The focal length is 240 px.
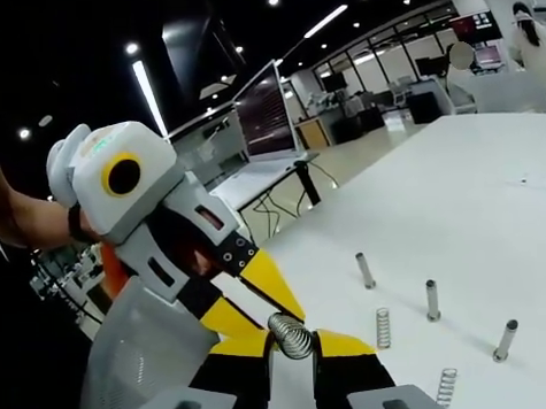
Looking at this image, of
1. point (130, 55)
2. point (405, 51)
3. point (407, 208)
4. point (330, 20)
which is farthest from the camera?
point (405, 51)

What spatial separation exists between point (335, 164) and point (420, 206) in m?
3.470

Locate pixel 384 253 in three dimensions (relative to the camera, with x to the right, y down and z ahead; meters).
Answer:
(0.178, 0.076, 0.355)

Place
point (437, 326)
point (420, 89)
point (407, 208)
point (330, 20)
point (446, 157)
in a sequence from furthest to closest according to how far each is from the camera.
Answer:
point (330, 20)
point (420, 89)
point (446, 157)
point (407, 208)
point (437, 326)

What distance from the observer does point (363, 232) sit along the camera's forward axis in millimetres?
439

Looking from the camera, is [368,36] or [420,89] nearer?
[420,89]

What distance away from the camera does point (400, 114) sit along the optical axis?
450.0 cm

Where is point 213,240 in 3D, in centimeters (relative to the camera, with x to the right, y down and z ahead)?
(-3.8, 2.2, 15.0)

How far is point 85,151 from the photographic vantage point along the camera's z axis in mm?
115

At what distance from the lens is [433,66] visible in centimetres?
361.3

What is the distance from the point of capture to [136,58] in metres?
2.671

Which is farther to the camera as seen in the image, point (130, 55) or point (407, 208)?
point (130, 55)

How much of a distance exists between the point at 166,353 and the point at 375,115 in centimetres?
543.3

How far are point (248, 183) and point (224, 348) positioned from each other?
54.9 centimetres

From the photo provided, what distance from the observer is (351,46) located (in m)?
4.913

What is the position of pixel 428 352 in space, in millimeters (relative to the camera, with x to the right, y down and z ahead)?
(158, 148, 177)

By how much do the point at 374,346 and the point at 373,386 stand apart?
21.3 centimetres

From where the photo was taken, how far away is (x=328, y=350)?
0.265 ft

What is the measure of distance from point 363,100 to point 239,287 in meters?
5.497

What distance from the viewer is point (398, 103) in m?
4.502

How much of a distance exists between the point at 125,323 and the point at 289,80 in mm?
6354

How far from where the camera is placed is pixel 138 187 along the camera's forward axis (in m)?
0.136

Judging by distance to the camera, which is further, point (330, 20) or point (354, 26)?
point (354, 26)
